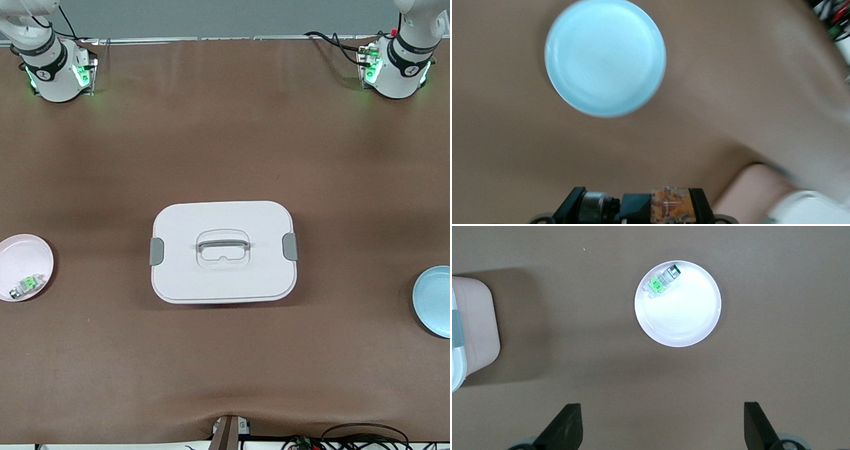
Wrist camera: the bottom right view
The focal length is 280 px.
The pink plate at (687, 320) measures 7.3 inches across.
